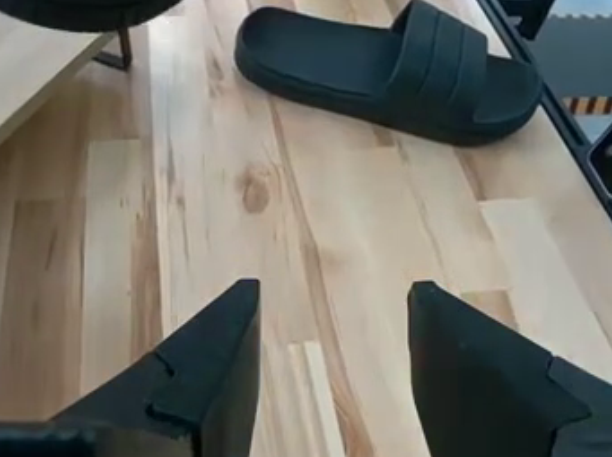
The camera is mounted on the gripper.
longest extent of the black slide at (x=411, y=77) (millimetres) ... 239
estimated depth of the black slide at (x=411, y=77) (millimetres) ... 421
